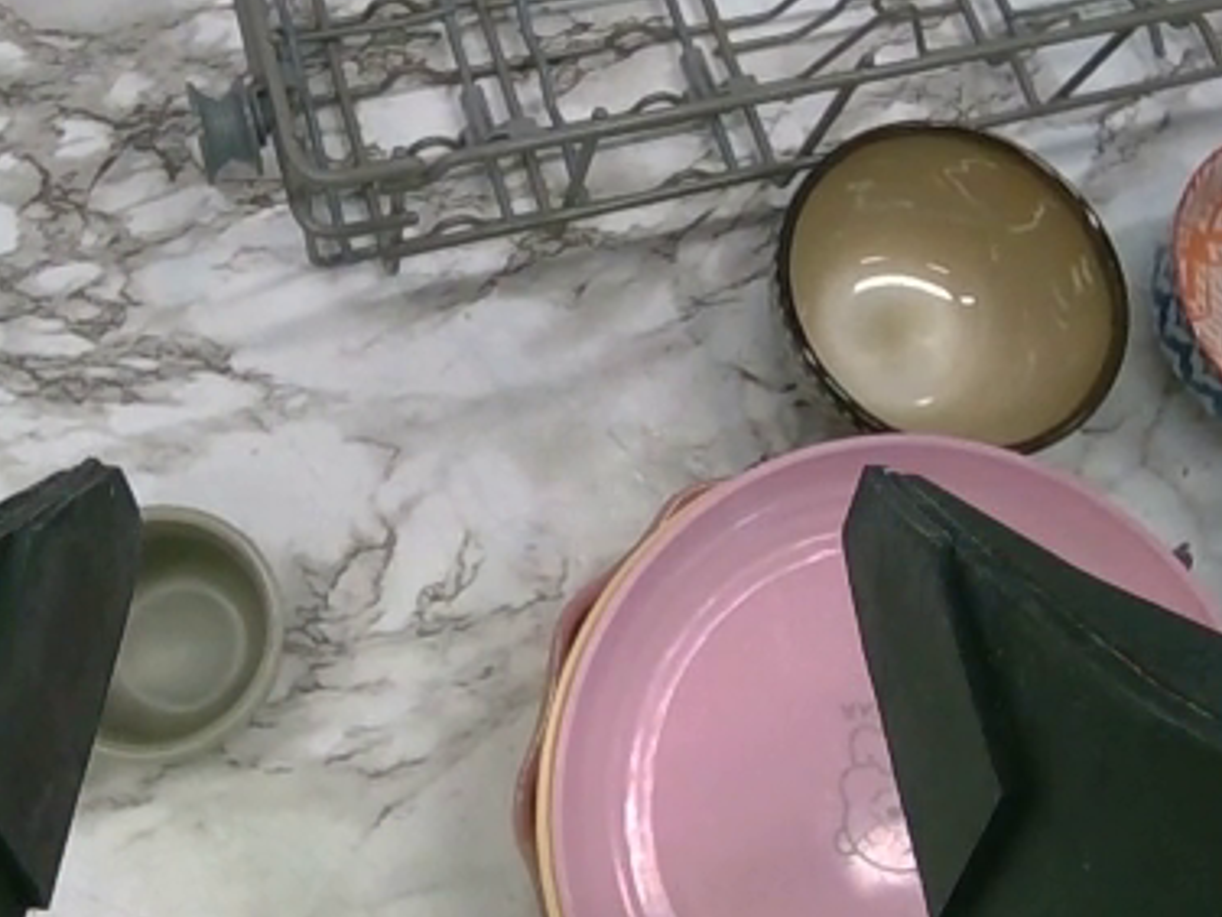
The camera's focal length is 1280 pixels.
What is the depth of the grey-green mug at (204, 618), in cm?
36.9
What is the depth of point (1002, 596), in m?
0.106
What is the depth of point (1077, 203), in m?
0.406
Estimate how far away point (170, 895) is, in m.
0.360
